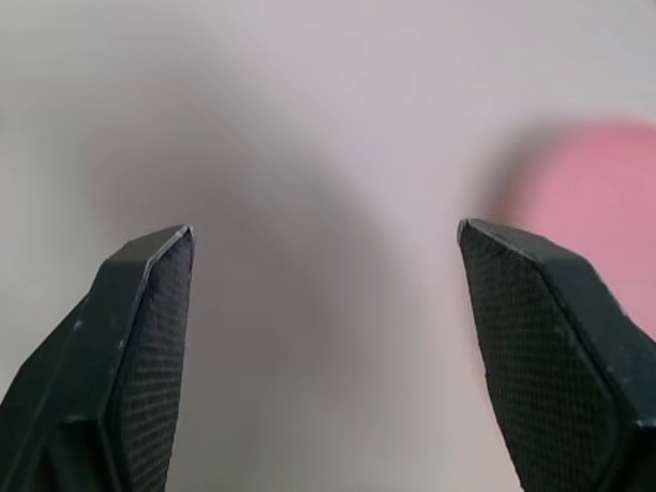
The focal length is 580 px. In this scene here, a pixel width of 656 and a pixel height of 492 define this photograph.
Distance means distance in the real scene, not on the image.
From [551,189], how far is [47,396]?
7.98 inches

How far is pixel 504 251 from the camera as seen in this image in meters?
0.086

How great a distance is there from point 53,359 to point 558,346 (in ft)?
0.190

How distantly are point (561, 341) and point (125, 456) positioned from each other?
0.051 metres

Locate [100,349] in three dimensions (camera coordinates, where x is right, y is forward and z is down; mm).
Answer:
(-26, 63, 12)

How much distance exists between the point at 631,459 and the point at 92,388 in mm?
56

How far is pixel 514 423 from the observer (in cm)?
8.4

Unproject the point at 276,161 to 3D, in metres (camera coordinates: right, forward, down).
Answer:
(-0.016, 0.178, -0.026)

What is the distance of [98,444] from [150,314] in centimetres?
1.8

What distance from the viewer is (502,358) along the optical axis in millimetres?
87

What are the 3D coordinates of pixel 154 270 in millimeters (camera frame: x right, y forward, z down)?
(-23, 75, 3)

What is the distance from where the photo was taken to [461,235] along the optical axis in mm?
105

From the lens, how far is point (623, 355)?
0.216ft

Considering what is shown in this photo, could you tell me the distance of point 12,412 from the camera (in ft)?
0.193

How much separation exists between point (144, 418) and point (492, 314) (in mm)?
53

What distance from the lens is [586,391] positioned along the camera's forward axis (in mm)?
66

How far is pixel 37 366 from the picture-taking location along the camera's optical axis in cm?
6.3

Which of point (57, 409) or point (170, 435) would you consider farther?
point (170, 435)

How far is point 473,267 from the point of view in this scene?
100 mm
